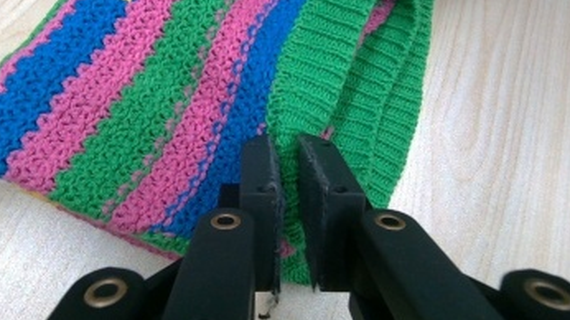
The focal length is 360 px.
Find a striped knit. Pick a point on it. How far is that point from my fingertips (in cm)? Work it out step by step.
Where the fingertips would meet: pixel (284, 165), depth ≈ 11.4 cm
Striped knit: pixel (208, 45), depth ≈ 10.2 cm
Forward = object depth − fingertip depth = 10.2 − 11.4 = -1.2 cm
Right of the fingertips ≈ -2.3 cm
Down from the fingertips ≈ -3.5 cm
Total distance = √(forward² + right² + down²) = √((-1.2)² + (-2.3)² + (-3.5)²) = 4.4 cm
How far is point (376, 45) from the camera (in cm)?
12.9
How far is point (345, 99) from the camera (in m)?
0.12
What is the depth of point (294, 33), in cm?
10.9
